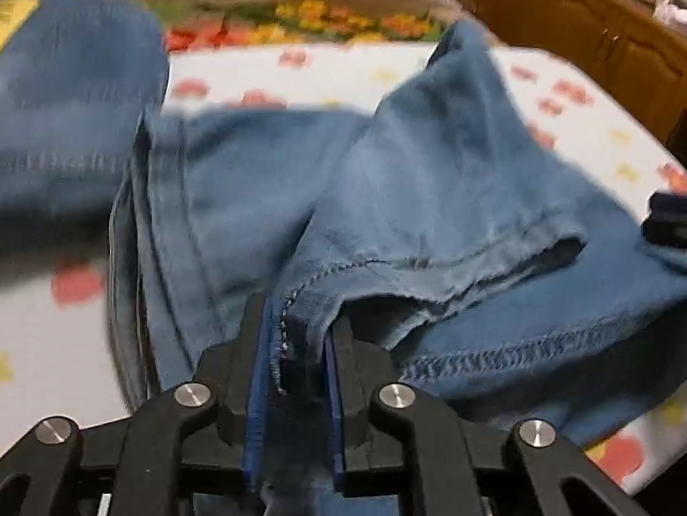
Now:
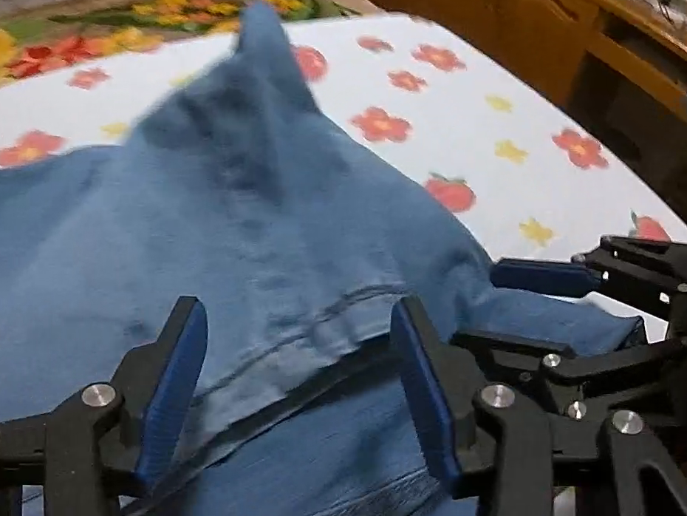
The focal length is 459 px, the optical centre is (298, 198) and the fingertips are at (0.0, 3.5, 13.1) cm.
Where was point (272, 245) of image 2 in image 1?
[492, 181]
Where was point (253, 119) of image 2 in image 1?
[473, 101]
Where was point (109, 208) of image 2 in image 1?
[377, 148]
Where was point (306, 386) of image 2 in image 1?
[522, 266]
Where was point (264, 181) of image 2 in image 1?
[483, 142]
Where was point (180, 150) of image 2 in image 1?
[419, 119]
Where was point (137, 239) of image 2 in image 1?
[399, 169]
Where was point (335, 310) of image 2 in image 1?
[539, 220]
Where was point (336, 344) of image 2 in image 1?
[542, 241]
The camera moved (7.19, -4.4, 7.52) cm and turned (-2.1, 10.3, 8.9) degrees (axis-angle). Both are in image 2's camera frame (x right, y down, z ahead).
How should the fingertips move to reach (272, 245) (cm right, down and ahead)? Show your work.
Same point in image 1: (492, 181)
Lens distortion: too large to triangulate
Depth by eye: about 16.0 cm
Right of the camera = (x - centre x) * depth / focal length = (272 - 298) * 16.0 / 459 = -0.9 cm
Down from the camera = (y - centre y) * depth / focal length = (245 - 198) * 16.0 / 459 = 1.6 cm
From the fingertips = (right, down, depth) - fingertips = (-0.9, 1.6, 16.0) - (0.0, 3.5, 13.1) = (-0.9, -1.9, 2.9) cm
If I closed now, would that point be between the fingertips? no
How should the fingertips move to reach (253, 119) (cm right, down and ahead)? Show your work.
Same point in image 1: (473, 101)
Lens distortion: too large to triangulate
Depth by eye: about 18.5 cm
Right of the camera = (x - centre x) * depth / focal length = (253 - 298) * 18.5 / 459 = -1.8 cm
Down from the camera = (y - centre y) * depth / focal length = (119 - 198) * 18.5 / 459 = -3.2 cm
From the fingertips = (right, down, depth) - fingertips = (-1.8, -3.2, 18.5) - (0.0, 3.5, 13.1) = (-1.8, -6.7, 5.4) cm
If I closed now, would that point be between the fingertips? no
